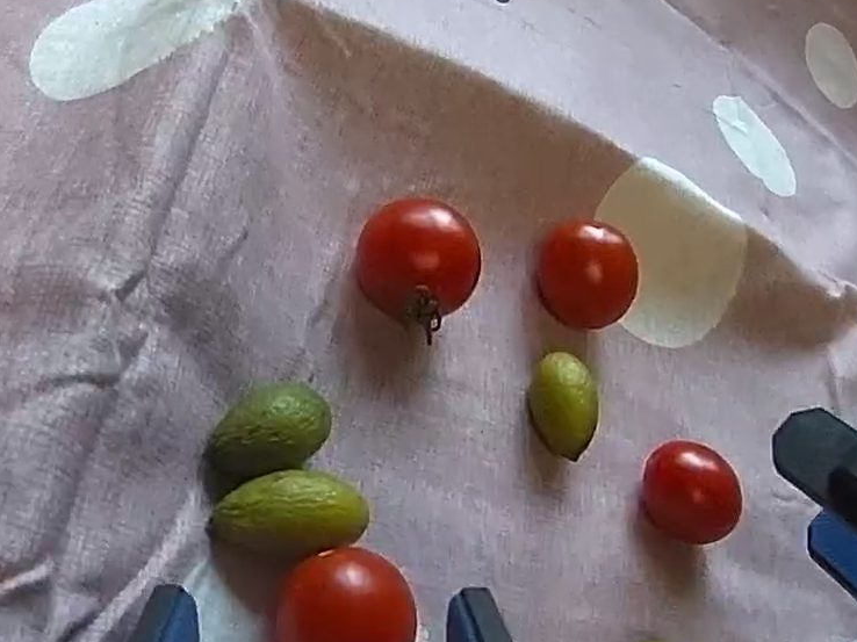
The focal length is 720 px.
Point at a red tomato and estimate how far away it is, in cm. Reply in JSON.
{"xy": [347, 608], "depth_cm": 12.5}
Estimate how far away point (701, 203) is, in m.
0.214
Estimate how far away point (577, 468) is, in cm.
18.7
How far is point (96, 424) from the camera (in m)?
0.119
